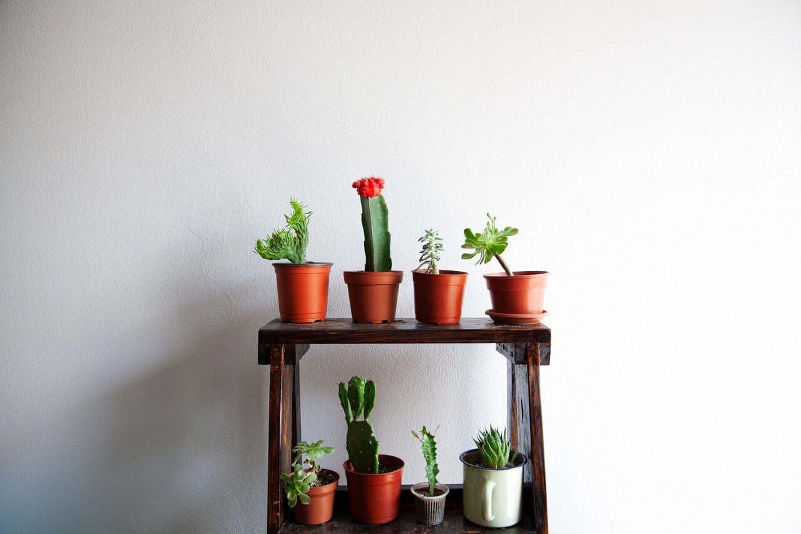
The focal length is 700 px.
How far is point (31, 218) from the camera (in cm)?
103.1
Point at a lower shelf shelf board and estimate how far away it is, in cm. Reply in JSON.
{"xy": [403, 518], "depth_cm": 90.6}
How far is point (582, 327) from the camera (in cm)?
102.6
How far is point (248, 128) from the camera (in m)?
1.028
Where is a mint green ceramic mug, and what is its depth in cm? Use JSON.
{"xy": [492, 491], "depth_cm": 86.3}
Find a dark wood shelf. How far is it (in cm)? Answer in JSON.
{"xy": [403, 332], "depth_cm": 85.3}
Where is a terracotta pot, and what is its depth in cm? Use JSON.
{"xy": [375, 492], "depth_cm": 88.0}
